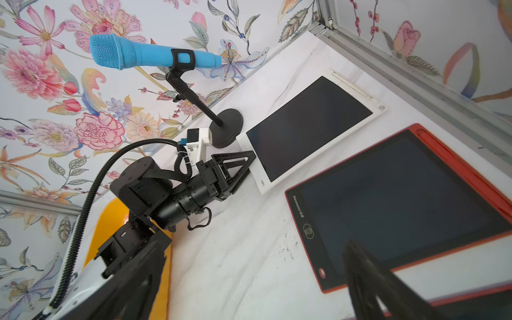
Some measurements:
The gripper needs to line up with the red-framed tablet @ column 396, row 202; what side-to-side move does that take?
Best guess: 0.194 m right.
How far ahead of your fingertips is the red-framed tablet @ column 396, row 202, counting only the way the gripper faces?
0.125 m from the fingertips.
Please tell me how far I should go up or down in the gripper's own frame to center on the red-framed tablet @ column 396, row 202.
The gripper should go 0.072 m down.
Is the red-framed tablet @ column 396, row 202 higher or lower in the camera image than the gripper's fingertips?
In the camera image, the red-framed tablet @ column 396, row 202 appears higher than the gripper's fingertips.
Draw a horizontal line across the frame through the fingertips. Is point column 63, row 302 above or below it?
In the frame, point column 63, row 302 is below the fingertips.
